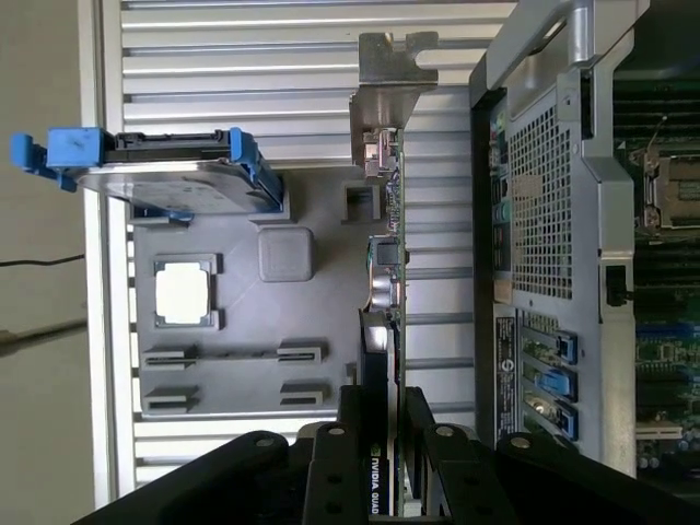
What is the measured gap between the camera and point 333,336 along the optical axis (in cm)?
37.0

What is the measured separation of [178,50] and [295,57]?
0.334 feet

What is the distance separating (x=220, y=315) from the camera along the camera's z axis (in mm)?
367

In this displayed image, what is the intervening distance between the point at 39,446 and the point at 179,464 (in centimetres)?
116.3

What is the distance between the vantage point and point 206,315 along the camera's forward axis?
35.5 centimetres

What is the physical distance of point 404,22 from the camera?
1.218 ft

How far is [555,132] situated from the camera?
245mm

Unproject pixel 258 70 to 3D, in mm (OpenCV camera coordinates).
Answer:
(-80, -170, 372)

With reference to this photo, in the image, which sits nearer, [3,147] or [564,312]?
[564,312]

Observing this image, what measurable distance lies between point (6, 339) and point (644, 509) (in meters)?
0.602

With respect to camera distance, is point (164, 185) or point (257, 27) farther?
point (257, 27)

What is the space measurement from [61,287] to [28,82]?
1.915 feet

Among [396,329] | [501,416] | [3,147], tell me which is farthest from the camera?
[3,147]

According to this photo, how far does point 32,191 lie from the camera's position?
119.7 centimetres

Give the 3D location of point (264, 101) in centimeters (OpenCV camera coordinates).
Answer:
(-7.5, -14.3, 37.2)

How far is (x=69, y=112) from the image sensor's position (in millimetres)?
1202

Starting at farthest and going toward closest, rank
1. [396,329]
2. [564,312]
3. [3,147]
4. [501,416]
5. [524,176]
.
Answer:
1. [3,147]
2. [501,416]
3. [524,176]
4. [564,312]
5. [396,329]

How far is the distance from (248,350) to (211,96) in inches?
8.71

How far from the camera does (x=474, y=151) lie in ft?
1.154

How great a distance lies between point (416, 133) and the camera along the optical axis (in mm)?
373

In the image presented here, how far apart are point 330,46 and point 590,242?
275 millimetres

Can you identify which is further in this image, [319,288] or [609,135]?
[319,288]

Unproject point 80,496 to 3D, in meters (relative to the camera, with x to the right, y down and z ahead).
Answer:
(-0.769, 0.651, 1.216)
